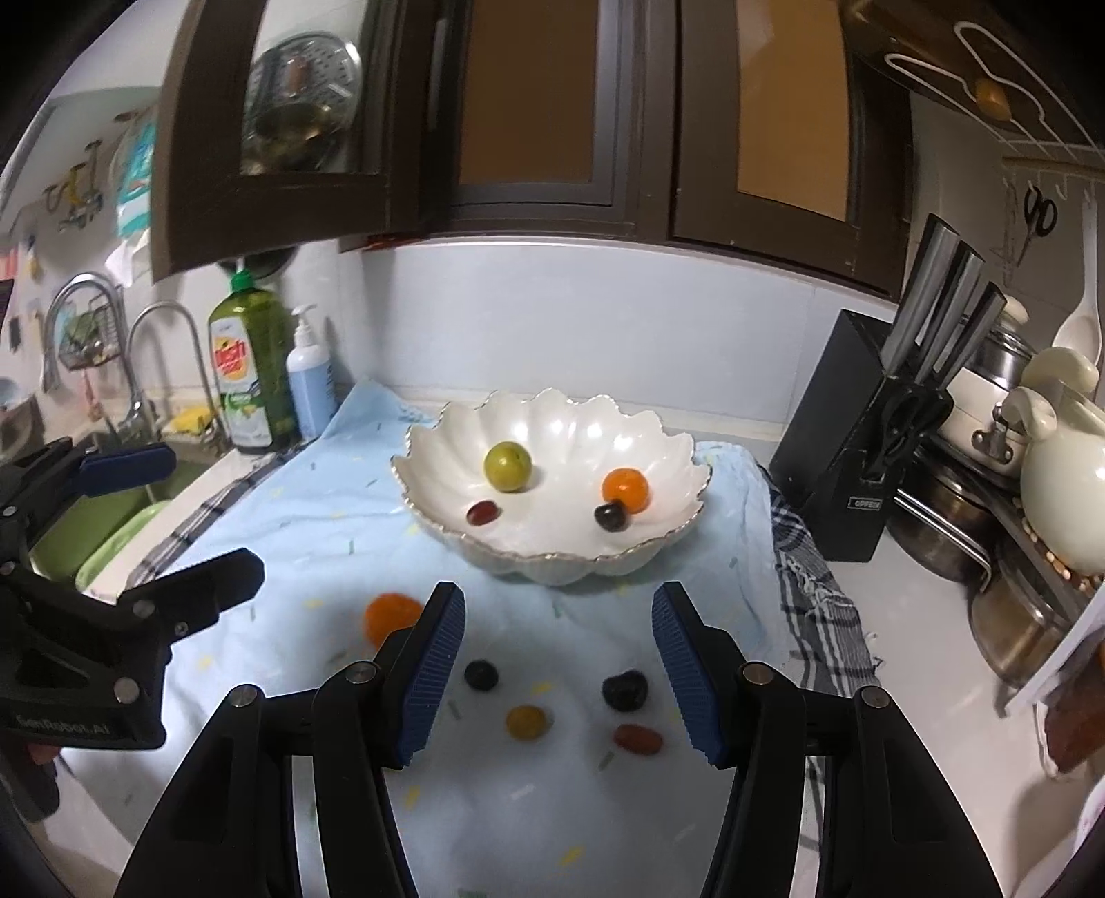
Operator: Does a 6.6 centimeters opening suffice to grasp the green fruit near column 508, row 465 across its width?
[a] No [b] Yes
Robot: b
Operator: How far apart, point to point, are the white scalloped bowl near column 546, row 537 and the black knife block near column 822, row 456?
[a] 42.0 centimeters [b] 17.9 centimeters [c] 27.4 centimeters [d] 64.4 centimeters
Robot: c
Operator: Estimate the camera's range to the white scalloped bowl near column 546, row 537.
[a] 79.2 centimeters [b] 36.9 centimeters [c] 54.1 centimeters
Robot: b
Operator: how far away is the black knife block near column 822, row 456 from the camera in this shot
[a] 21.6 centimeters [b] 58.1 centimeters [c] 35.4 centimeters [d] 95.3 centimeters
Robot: c
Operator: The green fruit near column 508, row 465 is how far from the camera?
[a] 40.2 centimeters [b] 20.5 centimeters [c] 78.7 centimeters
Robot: a
